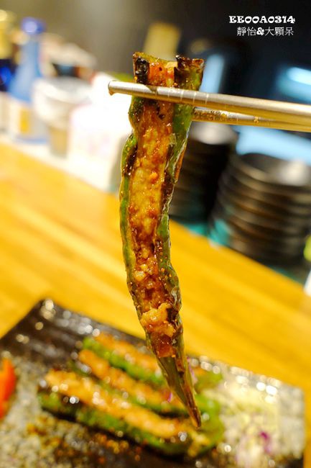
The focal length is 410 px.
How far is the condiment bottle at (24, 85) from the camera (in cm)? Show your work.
Edge pixels: (26, 17), (26, 140)
Physical size ≈ 25.7 cm
Size in pixels = 140 - 17 = 123 px
Distance = focal length × physical size / size in pixels = 410 × 25.7 / 123 = 85.7 cm
